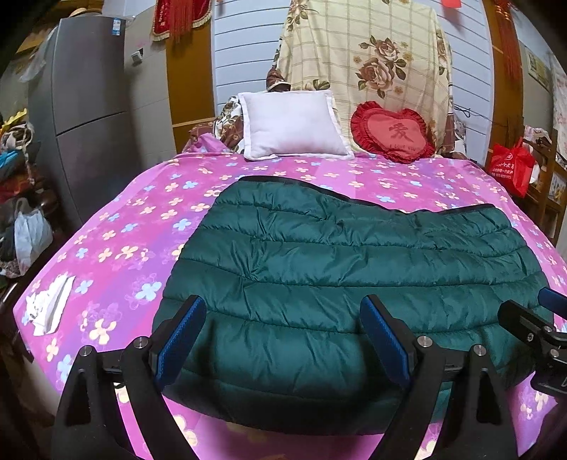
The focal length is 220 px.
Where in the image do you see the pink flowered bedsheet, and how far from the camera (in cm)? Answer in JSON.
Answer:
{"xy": [141, 219], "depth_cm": 41.0}

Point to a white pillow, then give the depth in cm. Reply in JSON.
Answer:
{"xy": [293, 124], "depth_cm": 72.9}

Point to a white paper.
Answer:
(49, 304)

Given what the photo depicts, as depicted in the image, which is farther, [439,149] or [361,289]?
[439,149]

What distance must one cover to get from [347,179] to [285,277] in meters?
0.459

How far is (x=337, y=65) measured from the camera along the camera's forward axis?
0.761m

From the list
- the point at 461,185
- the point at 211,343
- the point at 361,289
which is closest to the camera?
the point at 211,343

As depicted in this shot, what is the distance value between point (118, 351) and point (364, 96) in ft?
3.845

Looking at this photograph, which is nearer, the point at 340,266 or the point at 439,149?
the point at 340,266

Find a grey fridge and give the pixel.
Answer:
(88, 117)

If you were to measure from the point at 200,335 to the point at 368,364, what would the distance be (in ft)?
0.344

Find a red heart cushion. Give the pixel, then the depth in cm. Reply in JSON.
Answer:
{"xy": [393, 132], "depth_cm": 84.4}

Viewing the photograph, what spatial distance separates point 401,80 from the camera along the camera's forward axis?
0.744m

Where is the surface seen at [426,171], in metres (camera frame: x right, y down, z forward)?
(0.568, -0.263, 0.705)

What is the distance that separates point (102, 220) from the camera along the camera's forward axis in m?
0.422

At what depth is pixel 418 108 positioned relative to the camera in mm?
827

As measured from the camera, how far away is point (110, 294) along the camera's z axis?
23.8 cm

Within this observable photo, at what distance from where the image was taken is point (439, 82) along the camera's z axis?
0.636 m

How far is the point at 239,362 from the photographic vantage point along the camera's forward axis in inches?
4.40

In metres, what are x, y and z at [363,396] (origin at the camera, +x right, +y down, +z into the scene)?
(0.045, 0.091, 0.094)

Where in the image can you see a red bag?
(510,168)

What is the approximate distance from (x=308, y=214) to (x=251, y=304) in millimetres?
113

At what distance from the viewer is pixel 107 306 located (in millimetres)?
219
